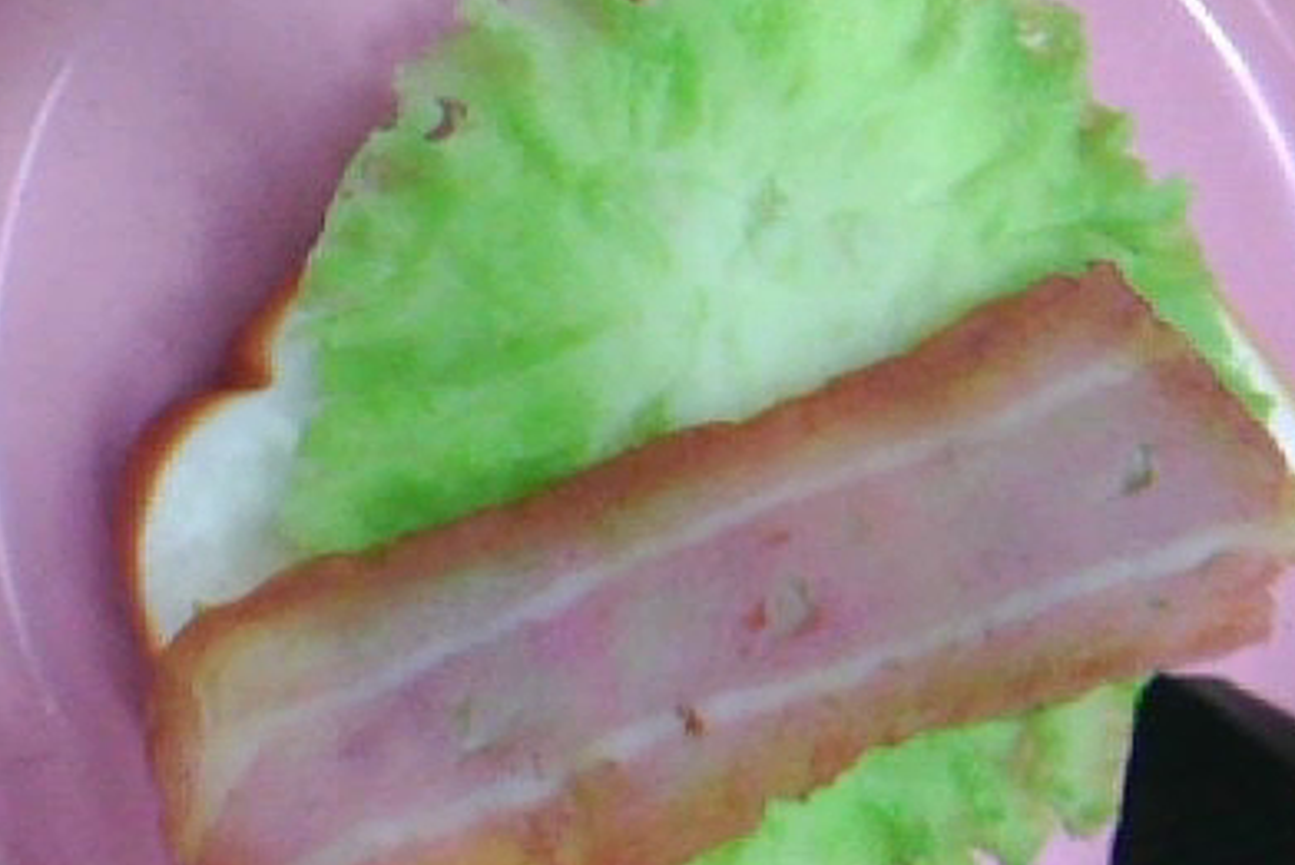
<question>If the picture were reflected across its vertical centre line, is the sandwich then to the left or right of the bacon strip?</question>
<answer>left</answer>
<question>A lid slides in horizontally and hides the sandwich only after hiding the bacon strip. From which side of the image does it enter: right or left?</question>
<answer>left</answer>
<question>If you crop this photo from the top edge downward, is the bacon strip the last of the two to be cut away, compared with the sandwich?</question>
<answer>yes</answer>
